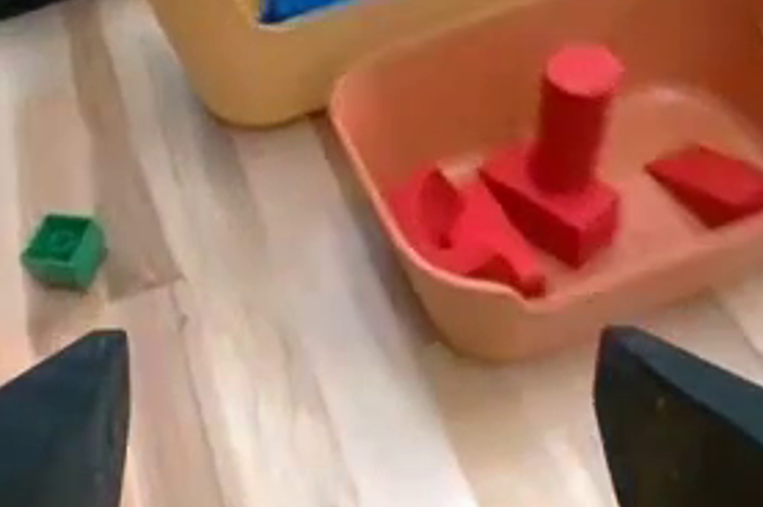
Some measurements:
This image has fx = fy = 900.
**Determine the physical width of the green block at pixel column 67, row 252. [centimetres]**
4.3 centimetres.

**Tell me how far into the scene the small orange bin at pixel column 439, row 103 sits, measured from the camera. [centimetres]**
43.3 centimetres.

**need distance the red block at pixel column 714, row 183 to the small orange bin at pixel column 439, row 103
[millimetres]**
129 millimetres.

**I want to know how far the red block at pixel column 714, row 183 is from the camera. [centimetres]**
39.8 centimetres.

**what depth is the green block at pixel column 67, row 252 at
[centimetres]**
45.8 centimetres.

